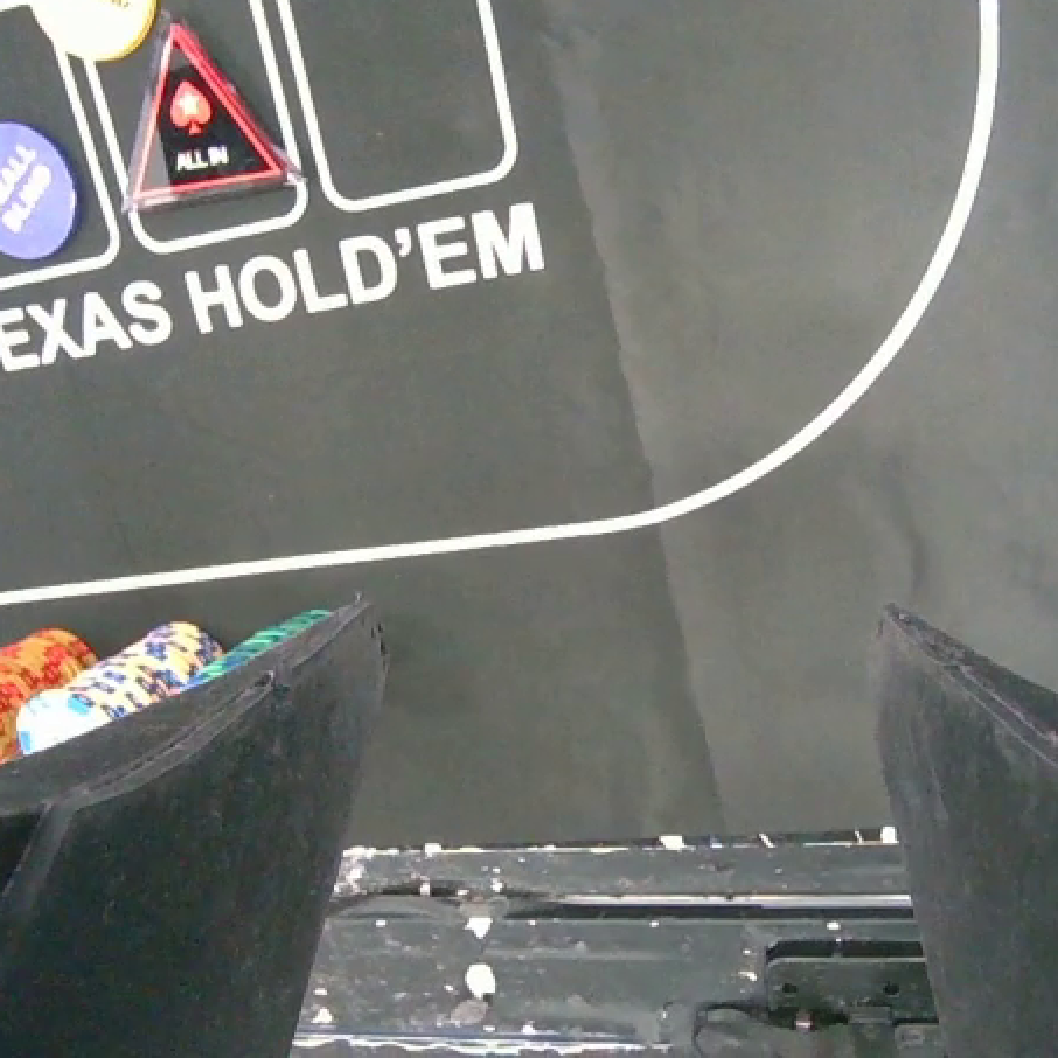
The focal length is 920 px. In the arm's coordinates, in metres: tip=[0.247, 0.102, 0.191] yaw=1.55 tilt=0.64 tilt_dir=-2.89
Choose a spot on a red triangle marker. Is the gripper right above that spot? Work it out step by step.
Red triangle marker: pixel (204, 148)
Spot straight below the gripper: (726, 437)
Offset right in the image ~ -0.185 m
Offset up in the image ~ 0.098 m
Image right, in the arm's axes = (cos(yaw), sin(yaw)) = (cos(1.55), sin(1.55)) = (0.021, 1.000)
Image up, in the arm's axes = (-sin(yaw), cos(yaw)) = (-1.000, 0.021)
Move = offset right * image right + offset up * image up = -0.185 * (0.021, 1.000) + 0.098 * (-1.000, 0.021) = (-0.102, -0.183) m
New position = tip + move = (0.247, 0.102) + (-0.102, -0.183) = (0.145, -0.081) m
Length of the move = sqrt((-0.102)**2 + (-0.183)**2) = 0.210 m
Lined up (within 0.02 m)? 0.210 >= 0.02, so no
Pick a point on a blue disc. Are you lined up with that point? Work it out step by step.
Blue disc: pixel (17, 183)
Spot straight below the gripper: (726, 437)
Offset right in the image ~ -0.267 m
Offset up in the image ~ 0.088 m
Image right, in the arm's axes = (cos(yaw), sin(yaw)) = (cos(1.55), sin(1.55)) = (0.021, 1.000)
Image up, in the arm's axes = (-sin(yaw), cos(yaw)) = (-1.000, 0.021)
Move = offset right * image right + offset up * image up = -0.267 * (0.021, 1.000) + 0.088 * (-1.000, 0.021) = (-0.094, -0.265) m
New position = tip + move = (0.247, 0.102) + (-0.094, -0.265) = (0.153, -0.163) m
Length of the move = sqrt((-0.094)**2 + (-0.265)**2) = 0.281 m
Lined up (within 0.02 m)? 0.281 >= 0.02, so no
